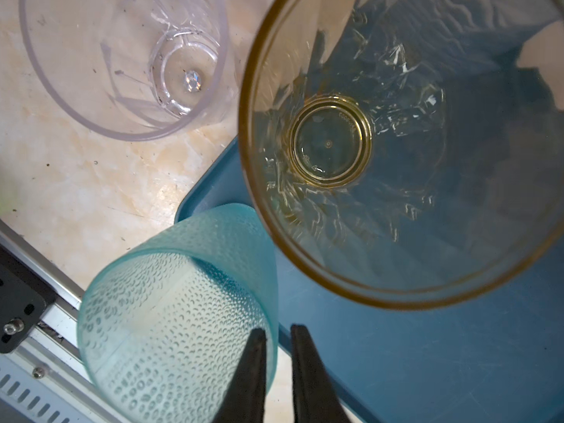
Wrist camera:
How far is it, along the gripper's heading, from the fingertips to the dark teal tray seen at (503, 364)? No need to be exact. Reply in plain English.
Answer:
Roughly 9 cm.
How much do I need to move up or down, in my own frame, to center the gripper on the dark teal tray? No need to be exact. Reply in plain English.
Answer:
Offset is 14 cm down.
Operator check: the dark teal tray left or right of TCP? Reply in plain English.
Answer:
Right, as far as I can tell.
